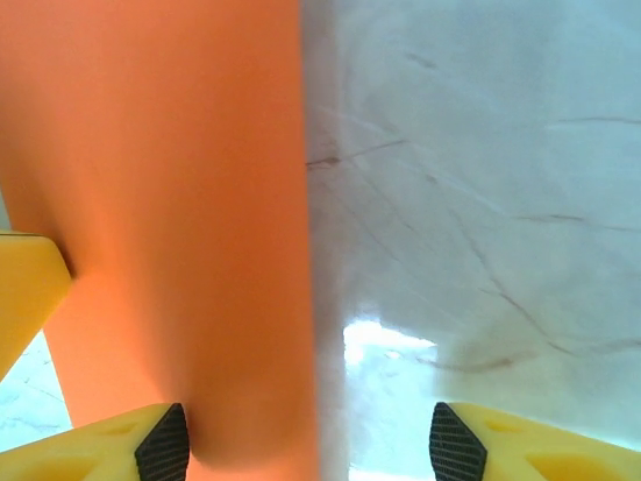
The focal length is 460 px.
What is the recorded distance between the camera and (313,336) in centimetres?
10.4

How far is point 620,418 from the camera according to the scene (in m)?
0.092

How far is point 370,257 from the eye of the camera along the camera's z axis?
0.310 feet

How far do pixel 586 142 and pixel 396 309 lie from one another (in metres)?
0.046

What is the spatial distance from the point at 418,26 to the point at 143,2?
0.165 feet

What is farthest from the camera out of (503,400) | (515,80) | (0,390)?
(0,390)

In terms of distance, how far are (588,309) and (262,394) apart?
0.220 feet

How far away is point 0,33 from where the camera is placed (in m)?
0.098

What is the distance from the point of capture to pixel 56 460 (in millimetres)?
67

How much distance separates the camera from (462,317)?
9.4 cm

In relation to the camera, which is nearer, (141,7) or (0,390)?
(141,7)

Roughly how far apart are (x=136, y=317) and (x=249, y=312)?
1.14 inches

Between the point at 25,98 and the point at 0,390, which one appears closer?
the point at 25,98

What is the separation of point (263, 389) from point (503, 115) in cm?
7.1

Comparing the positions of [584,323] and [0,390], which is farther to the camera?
[0,390]

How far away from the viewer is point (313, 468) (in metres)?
0.114

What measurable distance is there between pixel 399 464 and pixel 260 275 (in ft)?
0.198

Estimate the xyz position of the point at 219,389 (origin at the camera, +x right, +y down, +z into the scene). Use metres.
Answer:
(-0.022, 0.033, 0.099)

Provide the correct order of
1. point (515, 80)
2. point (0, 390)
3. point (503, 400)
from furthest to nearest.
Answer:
point (0, 390) > point (503, 400) > point (515, 80)

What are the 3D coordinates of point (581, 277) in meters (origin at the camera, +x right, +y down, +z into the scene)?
(0.048, 0.007, 0.085)

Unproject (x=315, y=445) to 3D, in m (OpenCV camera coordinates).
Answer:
(-0.001, 0.051, 0.113)

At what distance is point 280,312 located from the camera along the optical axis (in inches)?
3.72

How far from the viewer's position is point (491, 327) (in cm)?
9.3
